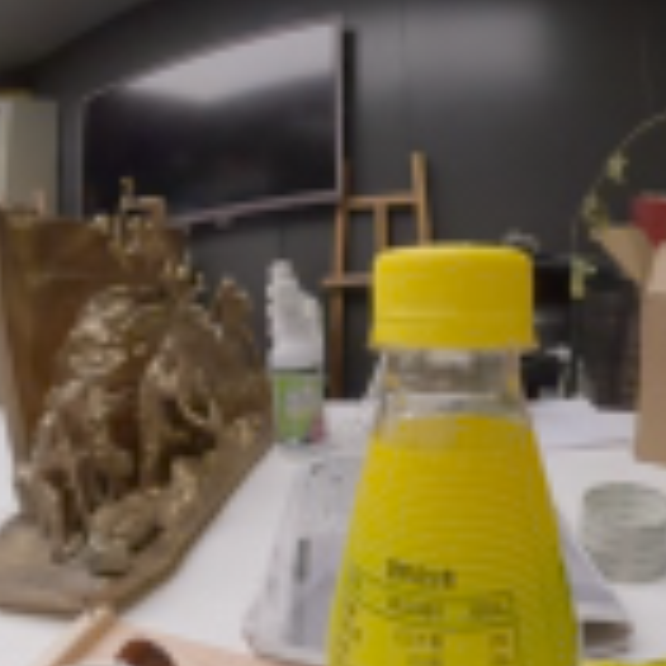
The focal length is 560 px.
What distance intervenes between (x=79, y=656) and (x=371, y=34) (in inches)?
102.15

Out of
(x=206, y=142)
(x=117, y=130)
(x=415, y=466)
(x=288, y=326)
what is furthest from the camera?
(x=117, y=130)

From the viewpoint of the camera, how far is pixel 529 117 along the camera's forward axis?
216.5 centimetres

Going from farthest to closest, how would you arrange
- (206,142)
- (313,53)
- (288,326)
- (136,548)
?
(206,142) → (313,53) → (288,326) → (136,548)

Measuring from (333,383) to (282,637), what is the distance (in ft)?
7.32

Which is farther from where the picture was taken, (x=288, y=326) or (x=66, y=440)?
(x=288, y=326)

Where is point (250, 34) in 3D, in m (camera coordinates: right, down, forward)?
(-0.503, -1.557, 2.505)

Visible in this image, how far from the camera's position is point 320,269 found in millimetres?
2527

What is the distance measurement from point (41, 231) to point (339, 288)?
1924 mm

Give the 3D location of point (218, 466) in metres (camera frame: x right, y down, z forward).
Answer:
(-0.137, 0.148, 0.631)

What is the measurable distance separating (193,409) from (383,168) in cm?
194.7

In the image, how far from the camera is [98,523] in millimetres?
445

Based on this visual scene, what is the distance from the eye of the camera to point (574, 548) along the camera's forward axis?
406 millimetres

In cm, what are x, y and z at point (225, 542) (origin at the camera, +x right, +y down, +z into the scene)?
(-11.7, 20.5, 53.5)

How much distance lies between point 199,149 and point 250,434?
2184 mm

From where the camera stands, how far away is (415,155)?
2.31 meters

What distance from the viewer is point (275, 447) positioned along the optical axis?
79.5 centimetres

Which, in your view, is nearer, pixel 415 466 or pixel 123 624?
pixel 415 466

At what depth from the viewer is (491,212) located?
2275mm

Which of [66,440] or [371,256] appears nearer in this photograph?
[66,440]

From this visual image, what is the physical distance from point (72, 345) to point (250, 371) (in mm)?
311

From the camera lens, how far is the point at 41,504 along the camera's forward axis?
1.591ft

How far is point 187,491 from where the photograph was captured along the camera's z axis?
550 millimetres
